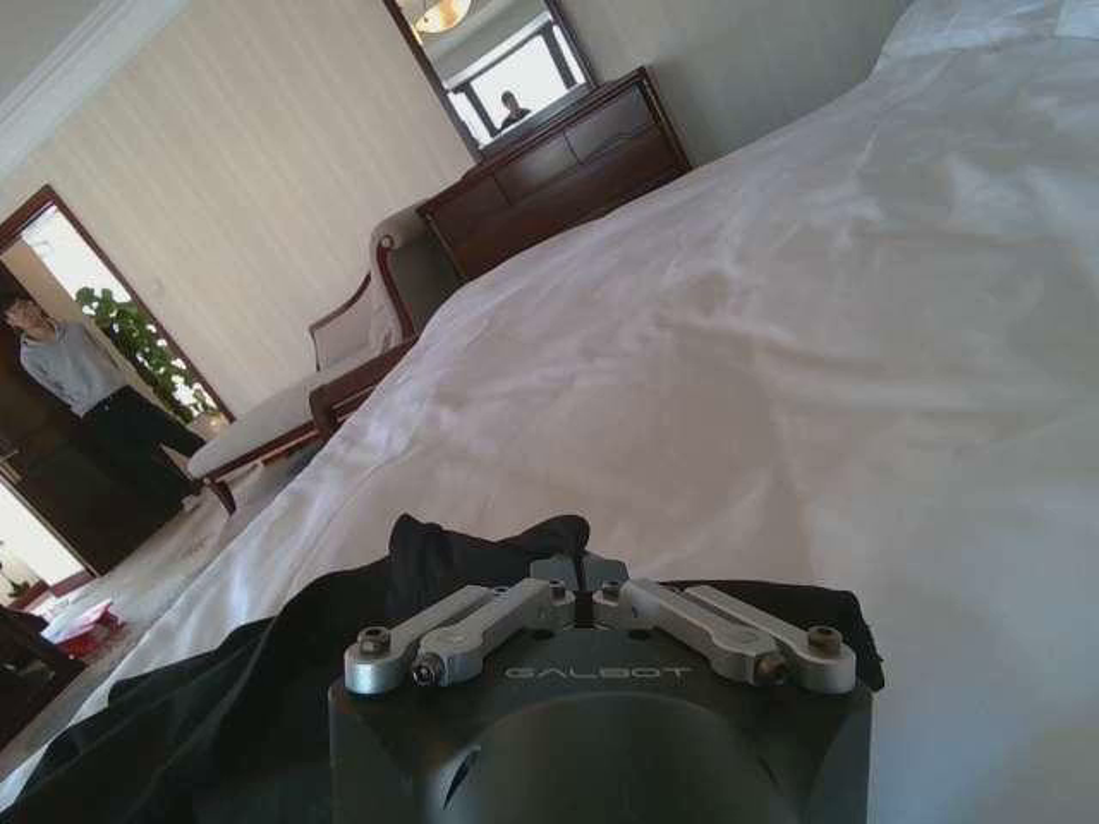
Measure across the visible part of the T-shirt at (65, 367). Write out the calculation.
True span ~ 40.2 cm
Edges: (44, 386), (95, 343)
Span in pixels = sqrt((95 - 44)**2 + (386 - 343)**2) = 67 px
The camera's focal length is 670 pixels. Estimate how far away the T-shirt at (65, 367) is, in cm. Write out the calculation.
Depth = focal length * true span / span in pixels = 670 * 40.2 / 67 = 402.0 cm
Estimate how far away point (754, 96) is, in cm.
303.9
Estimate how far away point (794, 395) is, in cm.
43.7
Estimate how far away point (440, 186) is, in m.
3.495
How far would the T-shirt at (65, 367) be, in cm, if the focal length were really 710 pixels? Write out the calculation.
Depth = focal length * true span / span in pixels = 710 * 40.2 / 67 = 426.0 cm
